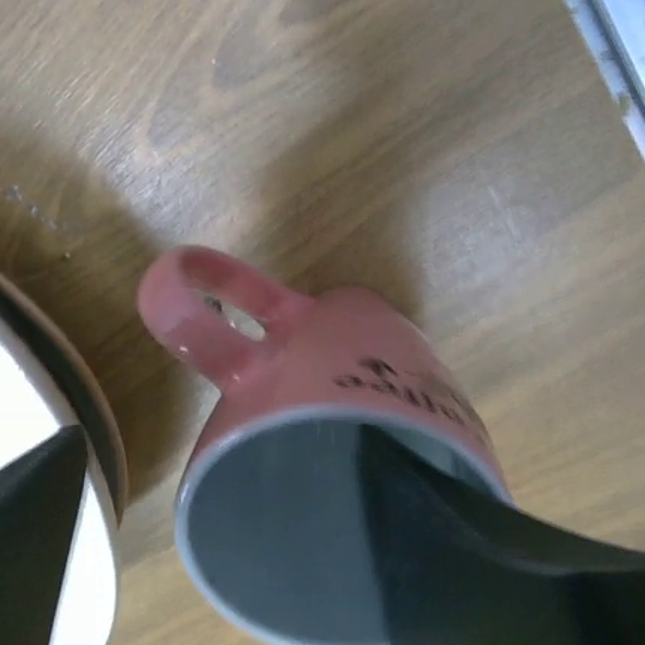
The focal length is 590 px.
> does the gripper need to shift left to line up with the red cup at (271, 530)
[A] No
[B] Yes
[A] No
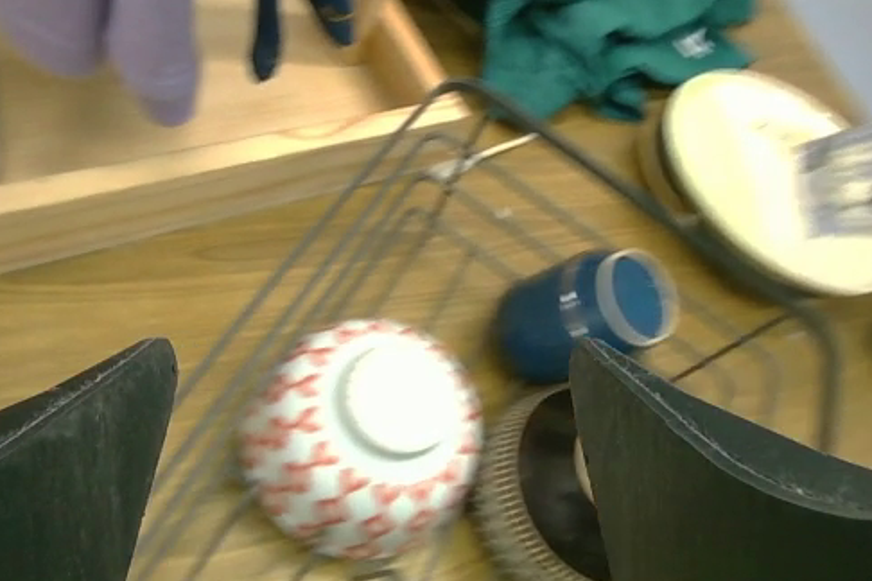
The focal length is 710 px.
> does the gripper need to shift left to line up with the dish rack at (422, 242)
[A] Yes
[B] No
[B] No
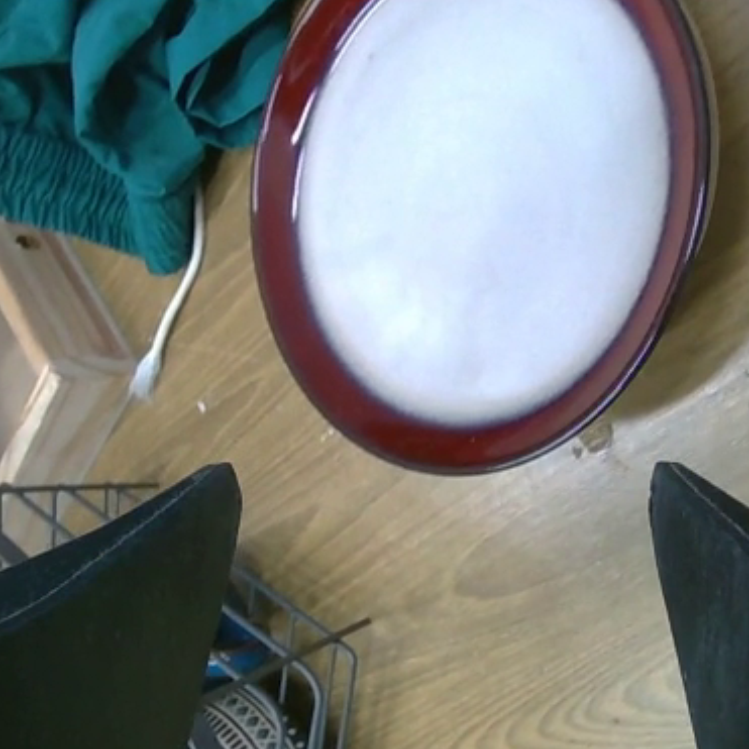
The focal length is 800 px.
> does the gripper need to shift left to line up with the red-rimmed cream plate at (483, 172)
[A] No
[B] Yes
[A] No
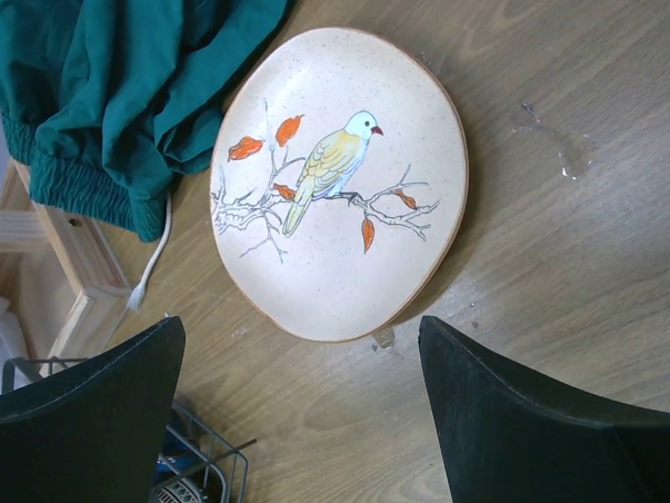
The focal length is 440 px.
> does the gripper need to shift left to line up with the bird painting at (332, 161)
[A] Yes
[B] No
[B] No
